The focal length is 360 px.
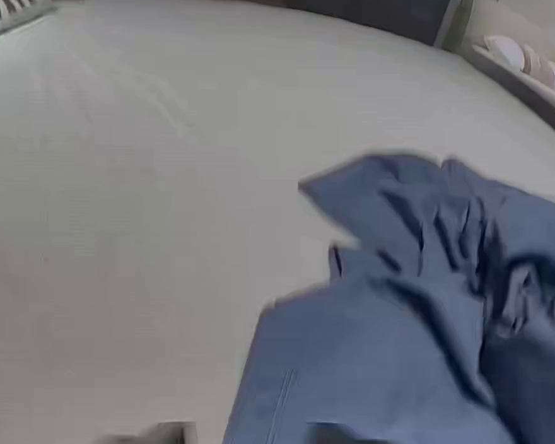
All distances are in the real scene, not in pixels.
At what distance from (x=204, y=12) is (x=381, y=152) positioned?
757 mm

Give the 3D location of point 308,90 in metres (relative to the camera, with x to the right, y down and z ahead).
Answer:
(0.044, -0.184, 0.481)

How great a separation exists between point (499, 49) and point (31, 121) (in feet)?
9.983

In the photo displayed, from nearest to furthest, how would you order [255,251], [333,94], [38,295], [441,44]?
1. [38,295]
2. [255,251]
3. [333,94]
4. [441,44]

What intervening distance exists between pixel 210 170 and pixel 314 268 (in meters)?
0.123

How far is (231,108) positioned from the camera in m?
0.387

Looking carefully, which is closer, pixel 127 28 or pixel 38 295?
pixel 38 295

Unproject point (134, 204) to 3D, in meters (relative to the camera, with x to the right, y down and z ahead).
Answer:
(-0.101, -0.014, 0.242)

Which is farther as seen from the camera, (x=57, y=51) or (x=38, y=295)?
(x=57, y=51)

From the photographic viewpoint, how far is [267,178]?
294 millimetres

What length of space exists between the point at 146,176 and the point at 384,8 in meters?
2.985

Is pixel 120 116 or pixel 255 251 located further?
pixel 120 116

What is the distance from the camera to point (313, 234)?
9.93 inches

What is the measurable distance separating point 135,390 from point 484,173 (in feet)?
1.470

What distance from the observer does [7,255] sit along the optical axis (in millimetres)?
187

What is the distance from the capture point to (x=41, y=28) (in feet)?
2.106

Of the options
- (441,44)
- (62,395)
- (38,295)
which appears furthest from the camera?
(441,44)

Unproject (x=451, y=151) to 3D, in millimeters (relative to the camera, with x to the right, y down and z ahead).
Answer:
(229, -99, 437)

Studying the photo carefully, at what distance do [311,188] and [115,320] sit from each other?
18.3cm

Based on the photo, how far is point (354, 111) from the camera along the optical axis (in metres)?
0.453

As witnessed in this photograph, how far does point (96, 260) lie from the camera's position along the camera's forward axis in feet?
0.651

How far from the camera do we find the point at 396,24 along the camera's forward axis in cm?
261.8

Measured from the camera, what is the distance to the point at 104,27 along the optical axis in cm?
64.9
